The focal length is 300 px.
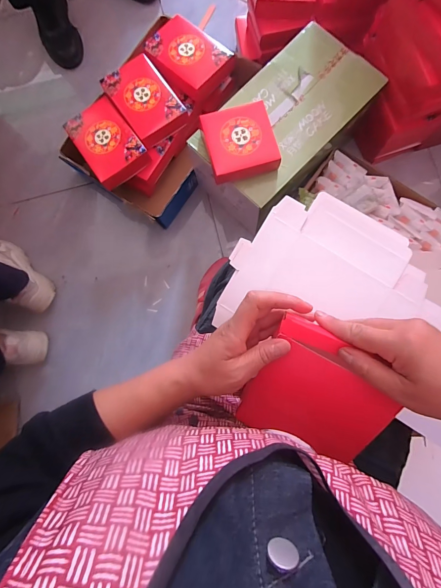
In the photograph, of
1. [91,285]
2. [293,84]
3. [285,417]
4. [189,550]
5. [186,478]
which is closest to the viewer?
[189,550]

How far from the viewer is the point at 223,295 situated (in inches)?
14.76

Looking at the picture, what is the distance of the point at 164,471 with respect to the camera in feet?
0.631

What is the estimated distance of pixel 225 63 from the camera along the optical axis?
0.714 metres

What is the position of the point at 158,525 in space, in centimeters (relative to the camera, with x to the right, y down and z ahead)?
(-3.2, 12.0, 16.4)

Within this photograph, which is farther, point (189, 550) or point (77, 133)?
point (77, 133)

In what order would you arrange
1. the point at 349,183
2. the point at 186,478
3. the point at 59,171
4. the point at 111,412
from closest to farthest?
1. the point at 186,478
2. the point at 111,412
3. the point at 349,183
4. the point at 59,171

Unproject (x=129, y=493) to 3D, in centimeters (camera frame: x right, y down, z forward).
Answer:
(-5.1, 11.1, 17.6)

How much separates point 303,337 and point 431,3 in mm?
618

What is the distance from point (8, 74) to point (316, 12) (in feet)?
3.538

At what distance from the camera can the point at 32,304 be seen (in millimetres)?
787

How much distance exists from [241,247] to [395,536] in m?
0.285

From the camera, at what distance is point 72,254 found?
0.844m

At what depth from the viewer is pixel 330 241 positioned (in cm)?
36.9

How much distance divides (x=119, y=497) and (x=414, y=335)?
0.230 m

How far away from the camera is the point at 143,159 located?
2.361ft

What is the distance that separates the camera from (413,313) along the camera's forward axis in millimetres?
369

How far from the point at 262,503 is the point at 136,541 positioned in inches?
2.79

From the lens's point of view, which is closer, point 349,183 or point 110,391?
point 110,391

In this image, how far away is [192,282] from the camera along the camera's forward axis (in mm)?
812

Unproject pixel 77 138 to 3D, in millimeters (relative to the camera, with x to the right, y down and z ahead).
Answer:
(-351, -382, 733)

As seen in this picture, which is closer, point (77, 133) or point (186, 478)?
point (186, 478)

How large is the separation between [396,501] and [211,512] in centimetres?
13.2
